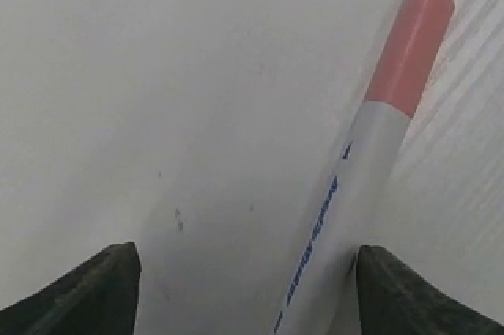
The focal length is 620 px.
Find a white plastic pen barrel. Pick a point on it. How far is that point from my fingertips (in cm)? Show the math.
Where the fingertips would meet: at (246, 253), depth ≈ 14.9 cm
White plastic pen barrel: at (366, 161), depth ≈ 14.9 cm
Forward = object depth - fingertip depth = 14.9 - 14.9 = 0.0 cm
Right of the fingertips ≈ 2.9 cm
Down from the fingertips ≈ -2.2 cm
Total distance = √(forward² + right² + down²) = √(0.0² + 2.9² + (-2.2)²) = 3.6 cm
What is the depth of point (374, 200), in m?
0.150
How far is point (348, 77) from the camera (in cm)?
15.1
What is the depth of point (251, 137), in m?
0.153
